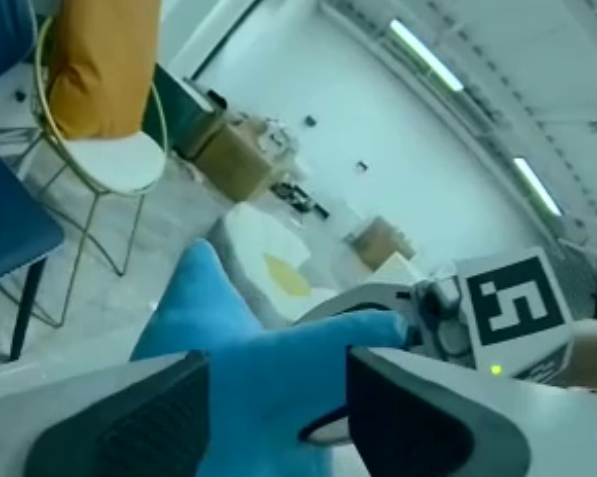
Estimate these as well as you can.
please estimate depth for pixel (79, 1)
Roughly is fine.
around 0.45 meters
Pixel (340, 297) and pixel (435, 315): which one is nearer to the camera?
pixel (435, 315)
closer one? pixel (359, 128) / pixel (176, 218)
pixel (176, 218)
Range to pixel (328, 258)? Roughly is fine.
around 3.48 meters
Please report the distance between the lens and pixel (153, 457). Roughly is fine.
around 0.07 meters
